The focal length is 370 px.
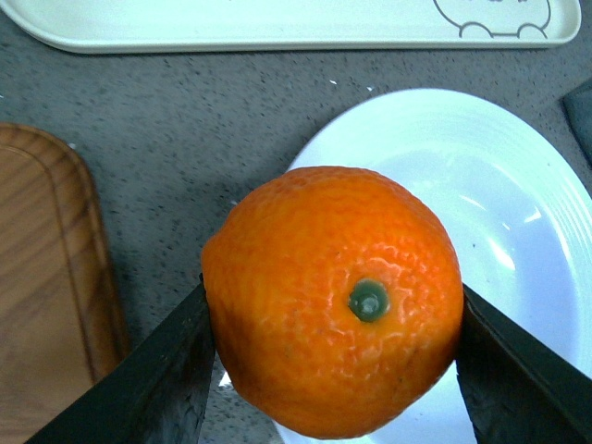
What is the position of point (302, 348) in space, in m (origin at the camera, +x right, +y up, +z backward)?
(0.002, -0.025, -0.075)

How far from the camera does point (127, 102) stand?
0.177 metres

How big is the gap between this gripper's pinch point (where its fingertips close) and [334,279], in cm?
2.7

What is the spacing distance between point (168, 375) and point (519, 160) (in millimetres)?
210

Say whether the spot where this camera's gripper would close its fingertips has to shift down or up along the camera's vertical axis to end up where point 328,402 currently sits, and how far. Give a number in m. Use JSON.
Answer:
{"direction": "down", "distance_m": 0.018}

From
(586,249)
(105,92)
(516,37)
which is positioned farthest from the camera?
(516,37)

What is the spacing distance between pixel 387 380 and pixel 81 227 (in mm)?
136

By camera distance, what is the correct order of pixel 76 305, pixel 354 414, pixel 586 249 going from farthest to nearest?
1. pixel 586 249
2. pixel 76 305
3. pixel 354 414

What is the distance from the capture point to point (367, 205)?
3.26 inches

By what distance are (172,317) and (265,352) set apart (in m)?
0.022

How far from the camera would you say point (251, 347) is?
0.079 meters

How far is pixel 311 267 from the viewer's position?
7.6cm

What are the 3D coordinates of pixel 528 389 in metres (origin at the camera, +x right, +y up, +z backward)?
(0.044, -0.030, -0.068)

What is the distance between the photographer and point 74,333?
0.474 feet

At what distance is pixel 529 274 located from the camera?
212 millimetres

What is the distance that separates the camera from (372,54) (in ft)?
0.764

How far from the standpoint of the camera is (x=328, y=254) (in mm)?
77

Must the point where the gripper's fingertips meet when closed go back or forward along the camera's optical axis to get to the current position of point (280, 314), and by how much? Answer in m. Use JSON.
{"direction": "back", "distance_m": 0.026}

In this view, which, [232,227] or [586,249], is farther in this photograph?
[586,249]

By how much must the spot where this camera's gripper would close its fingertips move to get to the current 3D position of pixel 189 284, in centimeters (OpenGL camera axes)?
(-5.9, -0.8, -6.7)

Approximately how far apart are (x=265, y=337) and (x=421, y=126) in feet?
0.516

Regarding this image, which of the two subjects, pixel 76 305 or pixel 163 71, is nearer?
pixel 76 305

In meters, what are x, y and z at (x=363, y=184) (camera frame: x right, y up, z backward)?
(0.016, 0.010, -0.089)

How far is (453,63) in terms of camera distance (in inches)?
10.03

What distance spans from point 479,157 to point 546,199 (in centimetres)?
4.5

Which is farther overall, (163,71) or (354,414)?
(163,71)

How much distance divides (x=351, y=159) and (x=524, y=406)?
0.127 m
